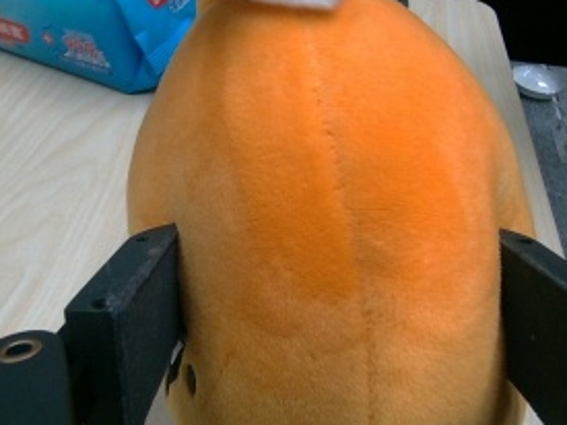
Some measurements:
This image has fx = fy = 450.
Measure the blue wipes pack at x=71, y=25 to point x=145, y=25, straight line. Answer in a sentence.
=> The blue wipes pack at x=71, y=25 and point x=145, y=25 sit about 4.1 cm from each other.
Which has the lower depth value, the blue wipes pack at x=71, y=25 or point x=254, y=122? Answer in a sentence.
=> Checking the blue wipes pack at x=71, y=25 against point x=254, y=122, the one with less depth is point x=254, y=122.
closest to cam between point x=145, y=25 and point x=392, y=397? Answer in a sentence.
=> In the comparison between point x=145, y=25 and point x=392, y=397, the closer to the camera is point x=392, y=397.
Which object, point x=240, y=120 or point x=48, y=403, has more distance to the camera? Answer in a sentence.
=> Out of point x=240, y=120 and point x=48, y=403, the one further from the camera is point x=240, y=120.
